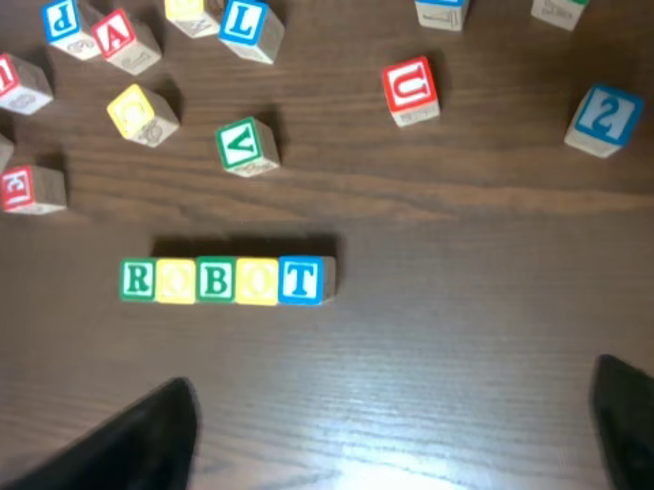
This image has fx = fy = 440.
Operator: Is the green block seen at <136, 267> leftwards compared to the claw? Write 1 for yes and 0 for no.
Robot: 1
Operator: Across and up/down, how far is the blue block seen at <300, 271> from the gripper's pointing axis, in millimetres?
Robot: The in-plane displacement from the gripper axis to the blue block seen at <300, 271> amounts to 52 mm left and 65 mm down.
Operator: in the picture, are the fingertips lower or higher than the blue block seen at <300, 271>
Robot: In the picture, the fingertips appear lower than the blue block seen at <300, 271>.
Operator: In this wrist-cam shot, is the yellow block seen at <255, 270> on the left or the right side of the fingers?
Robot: Hmm, left.
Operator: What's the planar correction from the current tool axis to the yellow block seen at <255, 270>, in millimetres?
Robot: The gripper should go 83 mm left and 67 mm down.
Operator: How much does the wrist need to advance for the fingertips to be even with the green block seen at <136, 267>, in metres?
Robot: 0.201 m from the fingertips.
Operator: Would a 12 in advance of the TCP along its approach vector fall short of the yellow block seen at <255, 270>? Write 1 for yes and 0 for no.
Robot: 0
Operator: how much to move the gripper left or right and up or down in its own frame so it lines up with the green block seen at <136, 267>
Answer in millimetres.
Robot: The sideways and vertical offset from the gripper's axis to the green block seen at <136, 267> is 172 mm left and 73 mm down.
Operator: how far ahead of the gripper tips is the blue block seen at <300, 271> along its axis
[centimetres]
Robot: 18.0 cm along the approach axis.
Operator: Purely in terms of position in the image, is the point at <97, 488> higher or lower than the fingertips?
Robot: The point at <97, 488> is lower in the image.
